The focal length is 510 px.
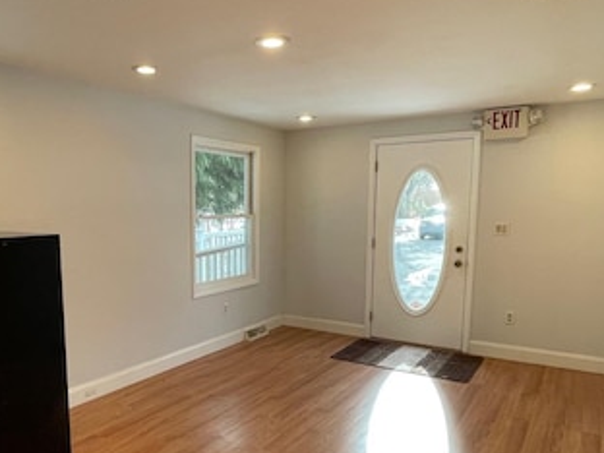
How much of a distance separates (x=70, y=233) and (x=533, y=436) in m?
3.36

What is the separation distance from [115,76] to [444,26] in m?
2.07

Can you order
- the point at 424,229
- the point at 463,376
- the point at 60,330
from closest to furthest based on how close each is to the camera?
the point at 60,330, the point at 463,376, the point at 424,229

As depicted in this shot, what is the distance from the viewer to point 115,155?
12.6ft

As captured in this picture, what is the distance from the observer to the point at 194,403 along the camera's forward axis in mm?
3622

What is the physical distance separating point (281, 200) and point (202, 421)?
3189 millimetres

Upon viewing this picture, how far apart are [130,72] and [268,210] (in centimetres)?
271

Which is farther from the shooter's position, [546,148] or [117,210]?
[546,148]

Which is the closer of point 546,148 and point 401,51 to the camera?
point 401,51

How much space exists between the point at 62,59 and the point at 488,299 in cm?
416

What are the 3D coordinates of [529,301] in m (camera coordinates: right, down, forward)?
(2.04, 0.70, 4.89)

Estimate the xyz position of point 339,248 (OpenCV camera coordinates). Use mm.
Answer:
(392, 265, 5794)

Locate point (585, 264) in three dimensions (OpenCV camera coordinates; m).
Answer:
(2.38, 0.35, 4.68)

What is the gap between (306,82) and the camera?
3670 millimetres

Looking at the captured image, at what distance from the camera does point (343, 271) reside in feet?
18.9

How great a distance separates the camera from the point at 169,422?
129 inches

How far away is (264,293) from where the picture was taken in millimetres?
5774

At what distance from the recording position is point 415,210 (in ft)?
17.7

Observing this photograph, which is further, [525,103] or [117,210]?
[525,103]

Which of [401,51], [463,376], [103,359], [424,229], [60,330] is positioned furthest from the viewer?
[424,229]

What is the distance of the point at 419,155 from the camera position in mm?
5335

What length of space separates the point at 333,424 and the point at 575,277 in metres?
2.66

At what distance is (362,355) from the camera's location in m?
4.98
